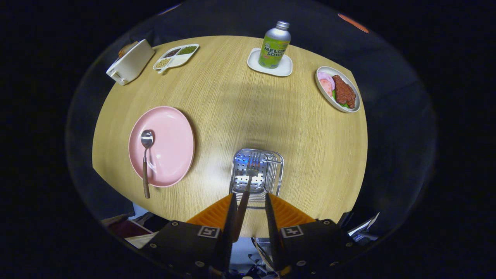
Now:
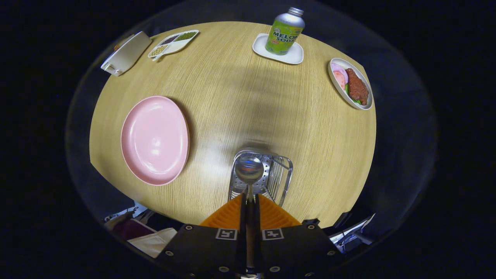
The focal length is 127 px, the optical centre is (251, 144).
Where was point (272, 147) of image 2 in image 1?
[267, 151]
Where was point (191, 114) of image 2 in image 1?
[195, 124]
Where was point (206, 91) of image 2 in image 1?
[208, 103]
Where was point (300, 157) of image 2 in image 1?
[294, 159]
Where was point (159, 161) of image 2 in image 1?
[164, 165]
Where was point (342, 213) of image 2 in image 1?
[343, 213]
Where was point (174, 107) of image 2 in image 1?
[180, 116]
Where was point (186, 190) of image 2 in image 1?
[190, 192]
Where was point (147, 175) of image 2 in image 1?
[152, 177]
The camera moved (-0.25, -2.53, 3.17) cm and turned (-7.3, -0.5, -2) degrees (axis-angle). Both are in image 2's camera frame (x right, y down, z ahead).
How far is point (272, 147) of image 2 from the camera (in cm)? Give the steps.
In image 1: (267, 151)
Lens distortion: small
Without the rotation = (267, 151) rotated by (7.3, 0.5, 2) degrees = (268, 135)
Disparity in y = 135 - 147 = -12 px
Pixels from centre = 135 - 144 = -9 px
Depth = (focal length * move down - pixels from centre * move ahead) / disparity = (127 * (-2.53) - (-9) * 3.17) / (-12) = (-321.31 - (-28.53)) / (-12) = -292.78 / (-12) = 24.4 cm
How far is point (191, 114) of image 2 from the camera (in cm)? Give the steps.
In image 1: (195, 124)
Lens distortion: too large to triangulate
Depth ~ 23.2 cm
